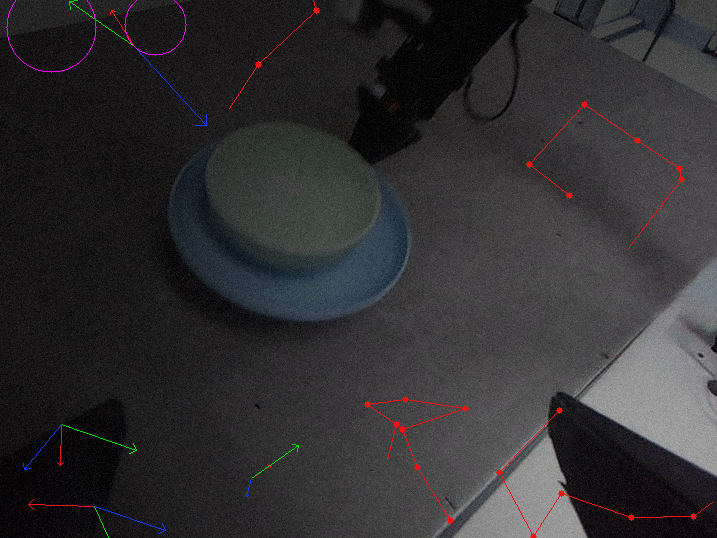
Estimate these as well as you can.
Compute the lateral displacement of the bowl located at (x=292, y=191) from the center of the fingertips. left: 4.5 cm
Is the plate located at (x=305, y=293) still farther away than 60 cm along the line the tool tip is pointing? nope
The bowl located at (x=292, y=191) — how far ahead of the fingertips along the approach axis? 42.3 cm
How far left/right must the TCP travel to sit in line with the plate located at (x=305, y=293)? left: 3.0 cm
